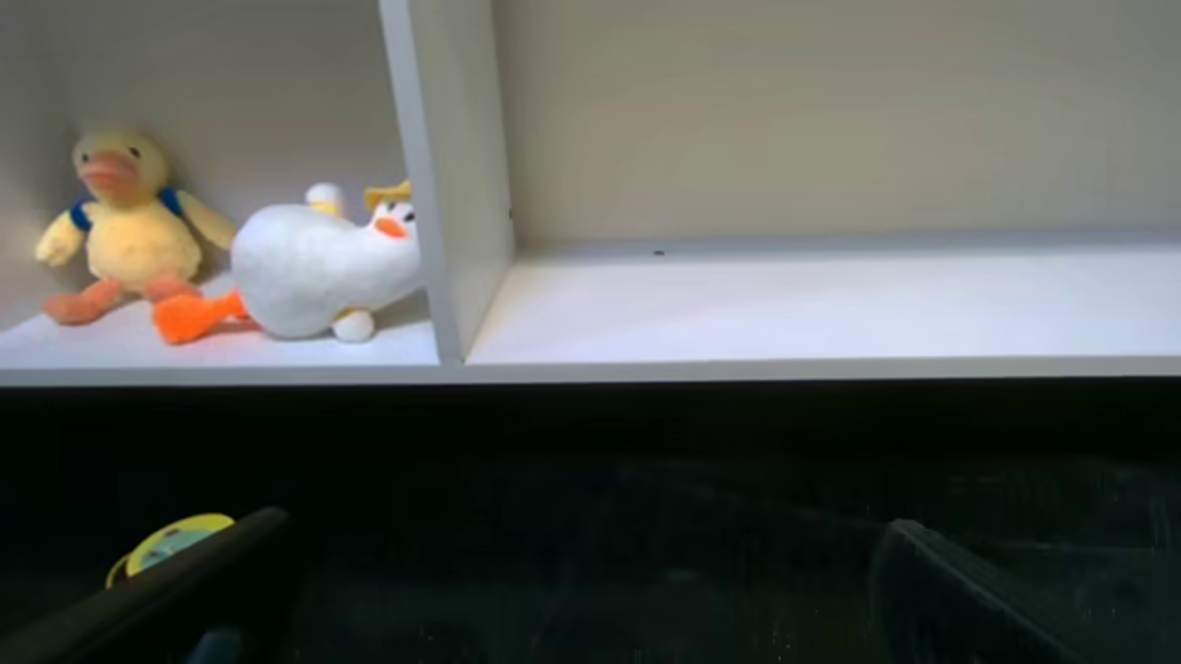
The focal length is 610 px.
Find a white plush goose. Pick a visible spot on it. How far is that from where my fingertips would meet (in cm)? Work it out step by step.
Where the fingertips would meet: at (588, 523), depth ≈ 9.9 cm
White plush goose: at (314, 272), depth ≈ 32.1 cm
Ahead = object depth − fingertip depth = 32.1 − 9.9 = 22.2 cm
Right of the fingertips ≈ -14.5 cm
Down from the fingertips ≈ -6.6 cm
Distance = √(ahead² + right² + down²) = √(22.2² + (-14.5)² + (-6.6)²) = 27.3 cm
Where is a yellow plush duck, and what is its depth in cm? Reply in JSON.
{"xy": [122, 220], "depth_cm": 39.6}
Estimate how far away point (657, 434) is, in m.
0.386
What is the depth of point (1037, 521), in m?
0.307
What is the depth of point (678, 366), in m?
0.309
